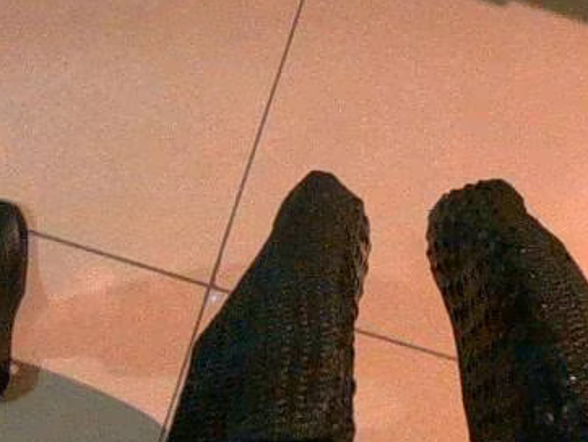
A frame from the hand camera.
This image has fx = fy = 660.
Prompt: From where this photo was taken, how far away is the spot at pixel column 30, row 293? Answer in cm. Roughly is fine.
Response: 68 centimeters or so.

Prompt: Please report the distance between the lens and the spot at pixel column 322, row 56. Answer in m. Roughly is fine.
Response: 0.69 meters, roughly.

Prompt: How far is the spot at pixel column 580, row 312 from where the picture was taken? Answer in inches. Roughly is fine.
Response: I'd say 3 inches.

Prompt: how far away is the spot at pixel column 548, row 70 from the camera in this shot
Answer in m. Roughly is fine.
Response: Around 0.69 meters.

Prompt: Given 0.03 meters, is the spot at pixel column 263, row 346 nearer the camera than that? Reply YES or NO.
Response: NO

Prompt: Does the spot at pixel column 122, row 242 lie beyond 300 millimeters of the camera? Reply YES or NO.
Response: YES

